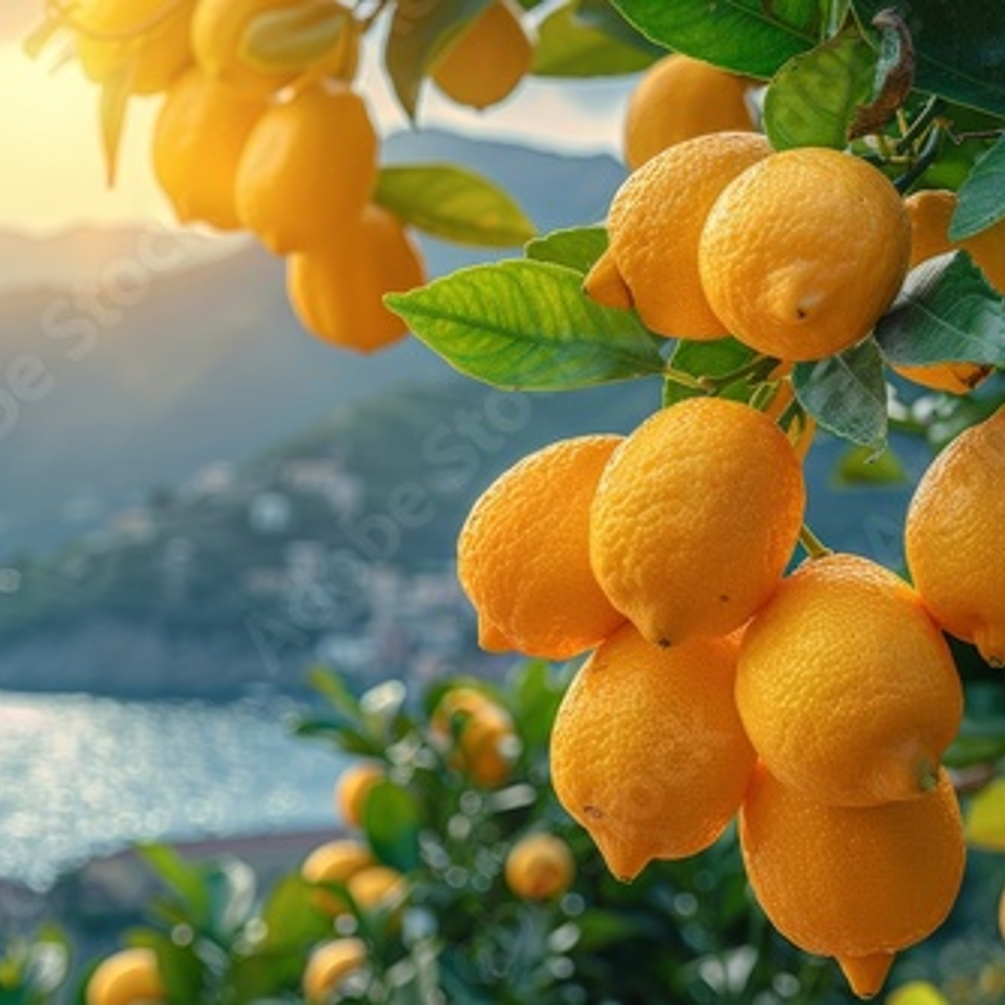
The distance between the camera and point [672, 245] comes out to 79 centimetres.
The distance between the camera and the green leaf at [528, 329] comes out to 84 centimetres.
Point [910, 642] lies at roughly 77 centimetres from the camera.
